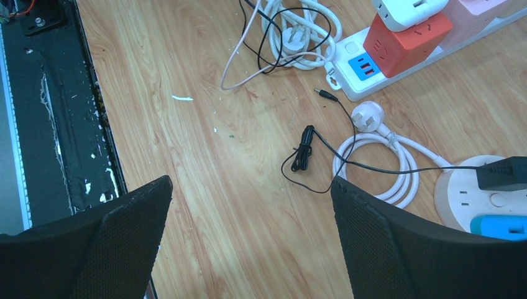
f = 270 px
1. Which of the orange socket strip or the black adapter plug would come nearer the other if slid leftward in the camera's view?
The black adapter plug
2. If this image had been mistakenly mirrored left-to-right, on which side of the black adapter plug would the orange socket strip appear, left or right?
Right
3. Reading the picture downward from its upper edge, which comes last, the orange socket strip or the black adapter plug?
The black adapter plug
